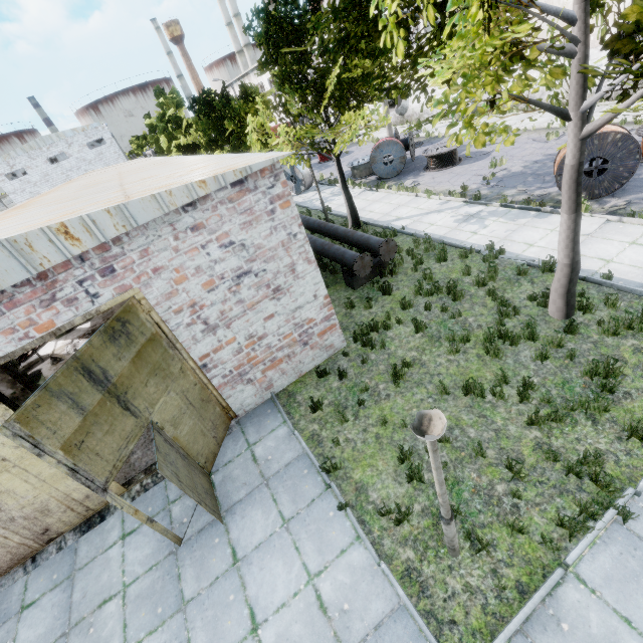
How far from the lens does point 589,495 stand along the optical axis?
4777 mm

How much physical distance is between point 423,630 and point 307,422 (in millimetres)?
4003

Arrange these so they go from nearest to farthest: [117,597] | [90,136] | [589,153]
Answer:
[117,597] < [589,153] < [90,136]

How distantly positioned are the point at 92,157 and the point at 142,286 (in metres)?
66.7

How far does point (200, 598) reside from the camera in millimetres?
5336

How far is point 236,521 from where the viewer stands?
20.1 feet

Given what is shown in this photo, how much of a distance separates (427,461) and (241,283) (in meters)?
5.02

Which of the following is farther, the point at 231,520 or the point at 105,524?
the point at 105,524

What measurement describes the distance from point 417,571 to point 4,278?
7397 mm

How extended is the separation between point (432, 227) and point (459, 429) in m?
9.02

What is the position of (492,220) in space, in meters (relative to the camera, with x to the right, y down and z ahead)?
(6.27, -3.70, 11.77)

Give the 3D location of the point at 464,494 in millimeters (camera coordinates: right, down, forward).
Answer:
(2357, 2853, 5293)

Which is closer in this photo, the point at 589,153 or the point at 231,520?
the point at 231,520

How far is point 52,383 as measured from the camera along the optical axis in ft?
14.4

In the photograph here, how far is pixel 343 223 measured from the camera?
16109 mm

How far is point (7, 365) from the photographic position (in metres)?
10.6

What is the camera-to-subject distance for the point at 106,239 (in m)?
5.11

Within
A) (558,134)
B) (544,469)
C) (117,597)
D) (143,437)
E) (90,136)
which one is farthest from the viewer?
(90,136)

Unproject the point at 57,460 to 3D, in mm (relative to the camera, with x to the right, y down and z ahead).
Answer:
(-3538, 1867, 4312)

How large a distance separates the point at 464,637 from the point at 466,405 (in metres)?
3.53

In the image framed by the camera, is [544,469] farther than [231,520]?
No

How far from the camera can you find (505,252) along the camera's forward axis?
10.0m

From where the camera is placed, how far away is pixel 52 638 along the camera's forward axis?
5570 mm
